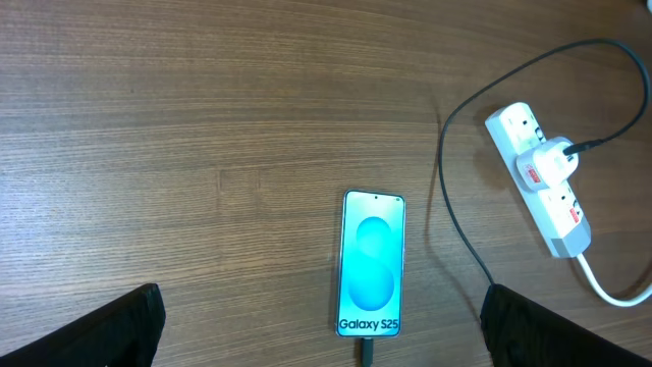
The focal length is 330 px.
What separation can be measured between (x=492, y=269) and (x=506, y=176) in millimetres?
121

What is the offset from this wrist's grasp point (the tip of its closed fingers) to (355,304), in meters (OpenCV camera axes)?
(0.029, 0.086, 0.234)

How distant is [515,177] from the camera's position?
1.384 feet

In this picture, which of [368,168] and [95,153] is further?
[368,168]

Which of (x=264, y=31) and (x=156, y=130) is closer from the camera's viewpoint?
(x=156, y=130)

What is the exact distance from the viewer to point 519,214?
0.424m

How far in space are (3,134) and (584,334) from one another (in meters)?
0.378

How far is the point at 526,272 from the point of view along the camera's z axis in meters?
0.414

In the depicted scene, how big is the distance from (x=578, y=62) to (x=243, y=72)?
51.0 centimetres

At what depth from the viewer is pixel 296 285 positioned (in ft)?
1.057

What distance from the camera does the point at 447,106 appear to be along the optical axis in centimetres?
41.3

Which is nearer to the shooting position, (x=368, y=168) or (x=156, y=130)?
(x=156, y=130)

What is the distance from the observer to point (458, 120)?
41.5cm

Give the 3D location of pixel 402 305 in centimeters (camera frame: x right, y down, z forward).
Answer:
(8.1, 13.0, 35.5)

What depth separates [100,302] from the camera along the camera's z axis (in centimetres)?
26.9

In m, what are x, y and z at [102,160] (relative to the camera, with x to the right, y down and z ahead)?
(-0.195, -0.021, 0.285)

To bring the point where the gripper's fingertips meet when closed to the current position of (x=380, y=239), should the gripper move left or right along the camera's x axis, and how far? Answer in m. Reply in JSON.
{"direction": "right", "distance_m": 0.057}

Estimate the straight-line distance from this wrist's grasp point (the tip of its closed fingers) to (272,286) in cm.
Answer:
23.4

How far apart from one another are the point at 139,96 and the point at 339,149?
199 millimetres

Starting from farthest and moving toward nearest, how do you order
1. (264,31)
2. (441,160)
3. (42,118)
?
(441,160) > (264,31) > (42,118)

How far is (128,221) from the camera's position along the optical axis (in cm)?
28.4

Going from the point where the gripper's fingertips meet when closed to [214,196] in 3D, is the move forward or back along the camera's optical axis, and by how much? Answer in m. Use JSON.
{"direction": "forward", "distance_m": 0.215}

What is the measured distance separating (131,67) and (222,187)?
137 millimetres

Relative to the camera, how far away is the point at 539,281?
419 mm

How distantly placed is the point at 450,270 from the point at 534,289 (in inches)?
5.09

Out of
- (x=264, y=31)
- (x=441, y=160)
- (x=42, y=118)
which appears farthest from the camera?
(x=441, y=160)

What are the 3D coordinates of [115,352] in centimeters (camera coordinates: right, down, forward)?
(-4.9, 3.9, 7.6)
